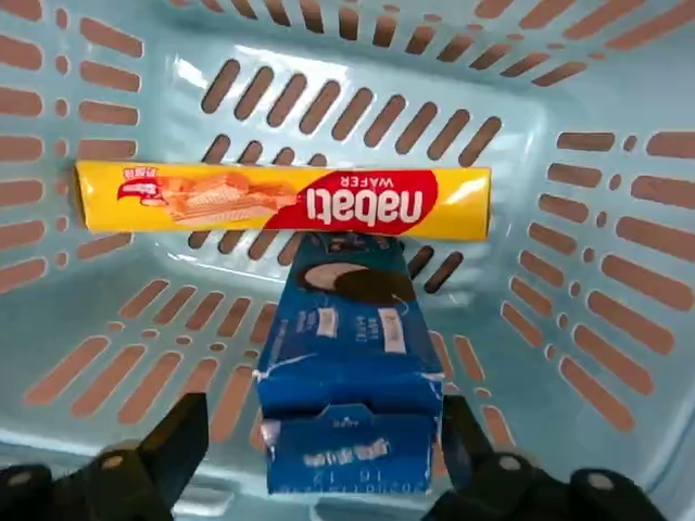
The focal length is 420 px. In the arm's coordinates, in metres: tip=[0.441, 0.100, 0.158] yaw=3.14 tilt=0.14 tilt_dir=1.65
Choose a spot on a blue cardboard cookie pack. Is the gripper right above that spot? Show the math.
Blue cardboard cookie pack: pixel (350, 380)
Where the gripper would land: (327, 402)
Offset right in the picture: about 0.009 m
Offset up in the picture: about 0.020 m
Picture right, in the arm's axes = (cos(yaw), sin(yaw)) = (cos(3.14), sin(3.14)) = (-1.000, 0.002)
Picture up, in the arm's axes = (-sin(yaw), cos(yaw)) = (-0.002, -1.000)
Move = offset right * picture right + offset up * picture up = 0.009 * (-1.000, 0.002) + 0.020 * (-0.002, -1.000) = (-0.009, -0.020) m
New position = tip + move = (0.441, 0.100) + (-0.009, -0.020) = (0.432, 0.080) m
Length of the move = sqrt((-0.009)^2 + (-0.020)^2) = 0.022 m
Lined up (within 0.02 m)? 0.022 >= 0.02, so no
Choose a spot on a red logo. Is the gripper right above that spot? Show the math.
Red logo: pixel (364, 204)
Where the gripper would land: (327, 402)
Offset right in the picture: about 0.016 m
Offset up in the picture: about 0.066 m
Picture right, in the arm's axes = (cos(yaw), sin(yaw)) = (cos(3.14), sin(3.14)) = (-1.000, 0.002)
Picture up, in the arm's axes = (-sin(yaw), cos(yaw)) = (-0.002, -1.000)
Move = offset right * picture right + offset up * picture up = 0.016 * (-1.000, 0.002) + 0.066 * (-0.002, -1.000) = (-0.016, -0.066) m
New position = tip + move = (0.441, 0.100) + (-0.016, -0.066) = (0.425, 0.034) m
Length of the move = sqrt((-0.016)^2 + (-0.066)^2) = 0.068 m
Lined up (within 0.02 m)? 0.068 >= 0.02, so no
